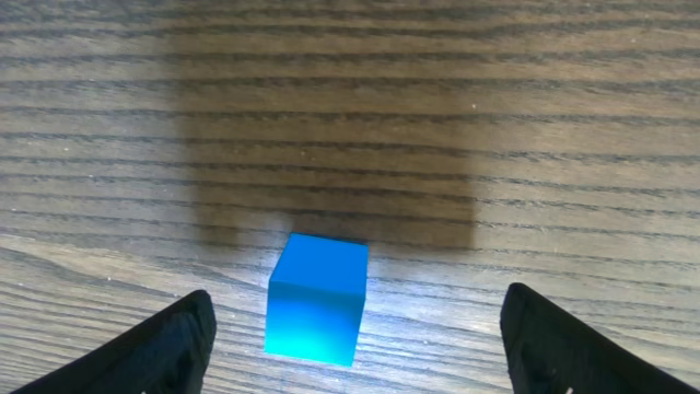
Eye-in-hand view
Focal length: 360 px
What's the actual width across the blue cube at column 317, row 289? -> Looks like 1.0 inches.
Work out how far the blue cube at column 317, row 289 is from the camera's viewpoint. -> 3.8 inches or so.
